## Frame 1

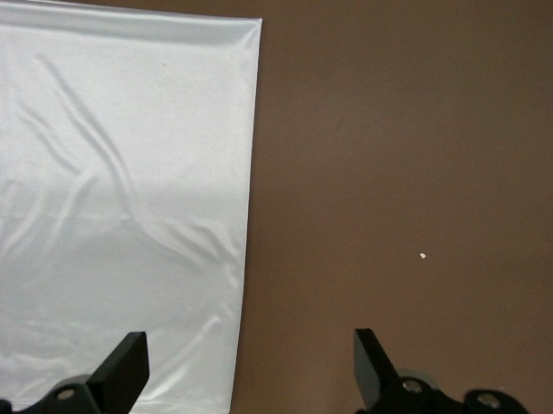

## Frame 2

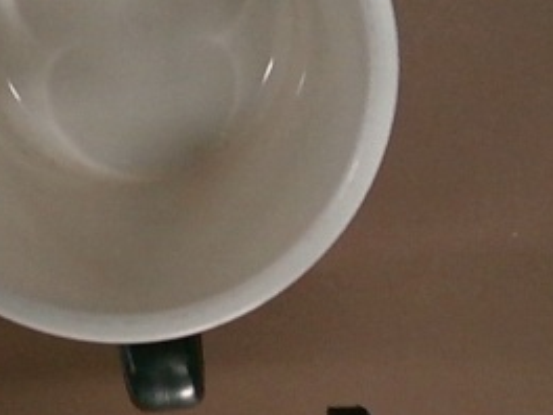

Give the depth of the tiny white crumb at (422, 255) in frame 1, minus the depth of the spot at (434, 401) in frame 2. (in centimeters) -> 33.6 centimeters
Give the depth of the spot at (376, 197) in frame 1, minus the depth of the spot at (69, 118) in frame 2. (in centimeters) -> 36.4 centimeters
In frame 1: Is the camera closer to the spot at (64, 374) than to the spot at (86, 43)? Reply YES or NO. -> NO
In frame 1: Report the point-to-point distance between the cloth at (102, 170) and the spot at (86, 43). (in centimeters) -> Roughly 19.9 centimeters
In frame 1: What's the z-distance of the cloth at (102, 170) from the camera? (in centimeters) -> Roughly 57.1 centimeters
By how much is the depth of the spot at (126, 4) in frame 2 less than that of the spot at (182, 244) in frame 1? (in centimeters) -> 37.9 centimeters
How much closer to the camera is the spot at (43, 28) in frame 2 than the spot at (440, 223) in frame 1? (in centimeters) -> 37.9 centimeters
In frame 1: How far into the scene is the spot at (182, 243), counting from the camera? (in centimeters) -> Roughly 58.9 centimeters
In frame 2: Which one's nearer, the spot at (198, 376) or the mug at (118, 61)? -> The spot at (198, 376)
